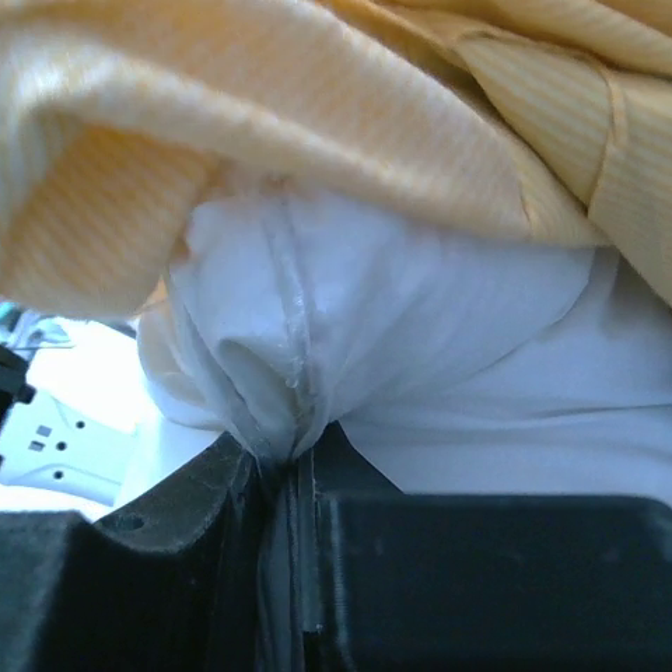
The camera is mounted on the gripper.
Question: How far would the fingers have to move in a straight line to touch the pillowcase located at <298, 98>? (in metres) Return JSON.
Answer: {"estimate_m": 0.082}

